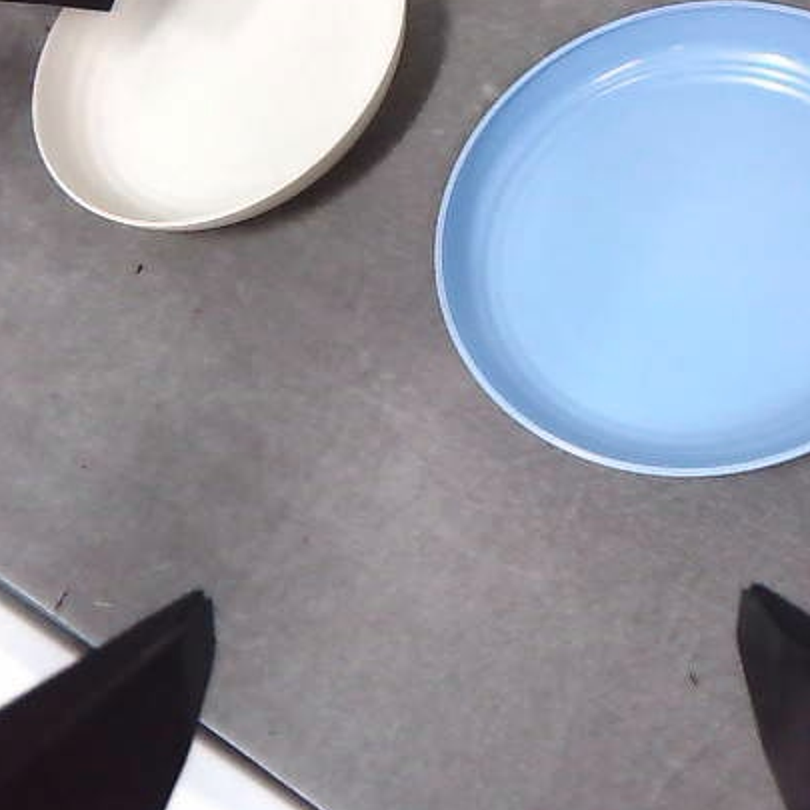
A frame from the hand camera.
- how much left or right till im lined up with the white plate near (191,105)
Use millimetres.
= 144 to the left
- how much left or right till im lined up with the blue plate near (707,223)
Use millimetres.
= 93 to the right
- The white plate near (191,105): still ahead of the fingertips after they advance 200 millimetres in the direction they face?
= Yes.
- Report the depth value at the blue plate near (707,223). Use millimetres. Digits only.
= 367
- In camera terms, does the TCP go up or down to point at the white plate near (191,105)?
= up
